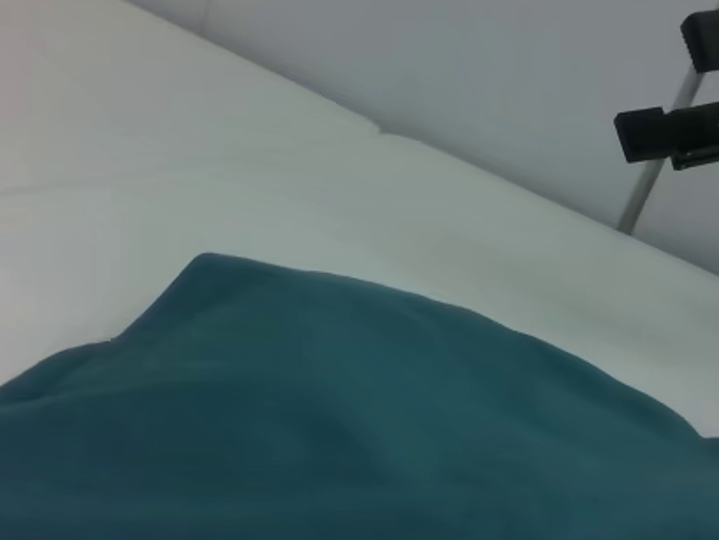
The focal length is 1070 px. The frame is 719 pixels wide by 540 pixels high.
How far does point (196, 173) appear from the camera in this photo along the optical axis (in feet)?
1.905

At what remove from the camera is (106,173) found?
53.7 centimetres

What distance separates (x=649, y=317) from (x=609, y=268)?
0.067 metres

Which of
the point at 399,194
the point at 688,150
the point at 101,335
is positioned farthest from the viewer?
the point at 399,194

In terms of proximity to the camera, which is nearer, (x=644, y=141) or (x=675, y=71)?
(x=644, y=141)

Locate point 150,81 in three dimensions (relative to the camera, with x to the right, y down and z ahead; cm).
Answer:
(-13.9, -12.5, 71.3)

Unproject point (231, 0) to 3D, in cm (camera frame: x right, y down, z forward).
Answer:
(-10.3, -21.6, 87.1)

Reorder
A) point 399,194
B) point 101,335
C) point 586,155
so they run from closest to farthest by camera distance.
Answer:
point 101,335, point 399,194, point 586,155

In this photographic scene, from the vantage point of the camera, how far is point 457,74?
79.9cm

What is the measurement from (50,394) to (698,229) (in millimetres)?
533

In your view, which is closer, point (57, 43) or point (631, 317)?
point (631, 317)

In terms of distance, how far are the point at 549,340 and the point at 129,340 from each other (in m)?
0.230

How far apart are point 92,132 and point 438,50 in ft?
1.015

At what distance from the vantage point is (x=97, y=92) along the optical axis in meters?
0.656

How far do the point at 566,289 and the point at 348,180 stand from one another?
15.0 centimetres

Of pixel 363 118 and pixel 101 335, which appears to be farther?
pixel 363 118

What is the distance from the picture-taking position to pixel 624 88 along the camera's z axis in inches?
29.51

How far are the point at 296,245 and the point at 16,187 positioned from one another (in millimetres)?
135

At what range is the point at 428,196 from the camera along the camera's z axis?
2.240 ft

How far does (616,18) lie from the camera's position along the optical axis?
743 mm

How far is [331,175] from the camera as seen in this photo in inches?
25.95

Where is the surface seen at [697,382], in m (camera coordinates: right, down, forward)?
(0.166, 0.056, 0.535)

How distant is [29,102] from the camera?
595 millimetres
